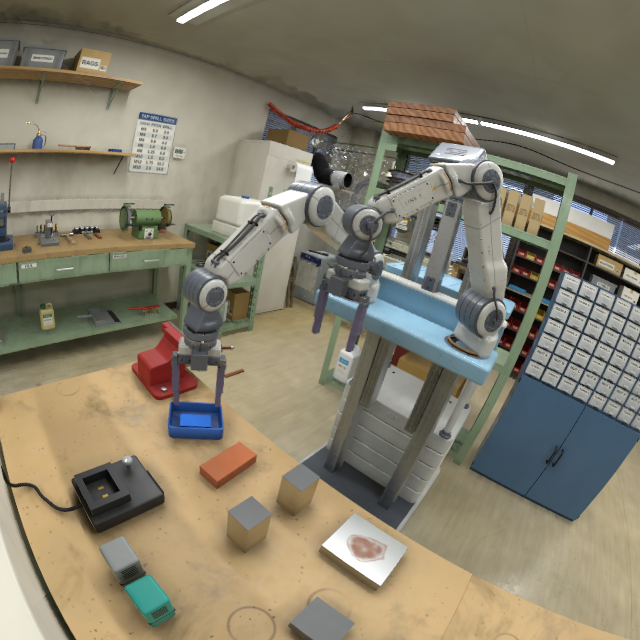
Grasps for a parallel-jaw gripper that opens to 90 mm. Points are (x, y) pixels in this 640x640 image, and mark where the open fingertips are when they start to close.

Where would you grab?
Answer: [[125, 614], [172, 584]]

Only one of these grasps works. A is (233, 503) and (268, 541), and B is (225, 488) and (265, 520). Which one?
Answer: A

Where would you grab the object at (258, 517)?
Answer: [[228, 505], [268, 540]]

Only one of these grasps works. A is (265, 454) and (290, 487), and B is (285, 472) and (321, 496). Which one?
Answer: B

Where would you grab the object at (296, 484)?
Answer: [[279, 474], [317, 502]]

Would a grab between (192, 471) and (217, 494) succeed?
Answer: No

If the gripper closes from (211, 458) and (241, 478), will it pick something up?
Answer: Yes

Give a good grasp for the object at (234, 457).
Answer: [[213, 454], [247, 478]]

